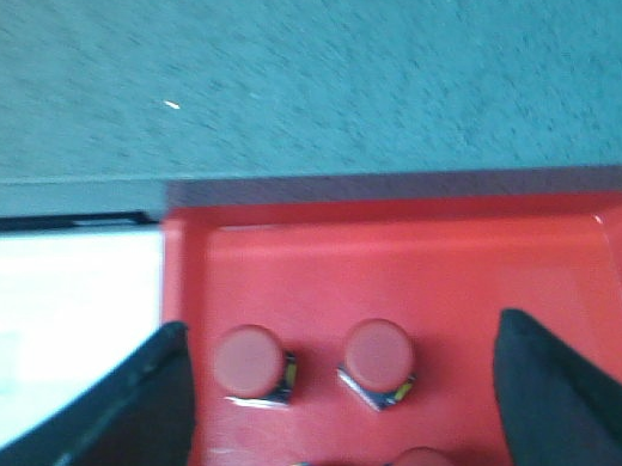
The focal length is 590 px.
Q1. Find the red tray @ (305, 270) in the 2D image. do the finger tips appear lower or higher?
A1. Lower.

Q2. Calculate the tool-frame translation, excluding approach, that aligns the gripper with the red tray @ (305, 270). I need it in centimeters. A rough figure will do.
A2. 3 centimeters left; 12 centimeters down.

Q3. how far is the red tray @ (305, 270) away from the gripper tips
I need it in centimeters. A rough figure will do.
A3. ~29 centimeters.

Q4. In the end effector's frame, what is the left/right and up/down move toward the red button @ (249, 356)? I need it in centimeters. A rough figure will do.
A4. 5 centimeters left; 11 centimeters down.

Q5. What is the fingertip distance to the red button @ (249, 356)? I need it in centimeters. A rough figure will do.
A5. ~20 centimeters.

